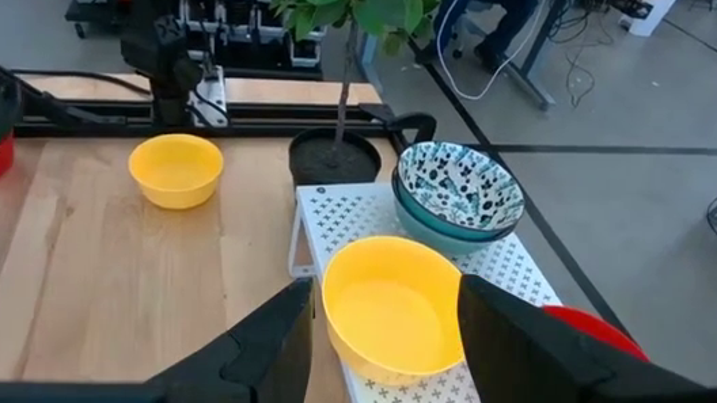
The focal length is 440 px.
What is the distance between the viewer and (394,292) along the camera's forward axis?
0.37 meters

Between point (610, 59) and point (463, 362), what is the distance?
4264 mm

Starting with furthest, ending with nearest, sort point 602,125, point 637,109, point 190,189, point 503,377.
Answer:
point 637,109 → point 602,125 → point 190,189 → point 503,377

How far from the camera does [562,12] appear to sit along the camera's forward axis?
2795 mm

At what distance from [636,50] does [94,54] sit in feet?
14.31

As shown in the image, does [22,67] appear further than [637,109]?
No

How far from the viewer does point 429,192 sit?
17.59 inches

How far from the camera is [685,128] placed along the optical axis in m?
3.11

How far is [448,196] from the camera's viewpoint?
450 millimetres

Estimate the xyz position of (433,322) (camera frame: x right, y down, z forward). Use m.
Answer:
(0.061, 0.099, 0.360)

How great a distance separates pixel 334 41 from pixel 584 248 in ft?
6.47

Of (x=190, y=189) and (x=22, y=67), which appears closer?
(x=190, y=189)

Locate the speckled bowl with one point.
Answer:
[459, 187]

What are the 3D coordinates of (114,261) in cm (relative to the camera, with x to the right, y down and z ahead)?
(-28.7, 7.0, 50.1)

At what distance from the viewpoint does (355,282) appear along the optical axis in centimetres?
36.4

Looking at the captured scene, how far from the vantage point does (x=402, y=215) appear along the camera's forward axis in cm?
39.4

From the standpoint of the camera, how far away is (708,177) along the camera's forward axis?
105.33 inches

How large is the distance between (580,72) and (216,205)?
11.815 feet
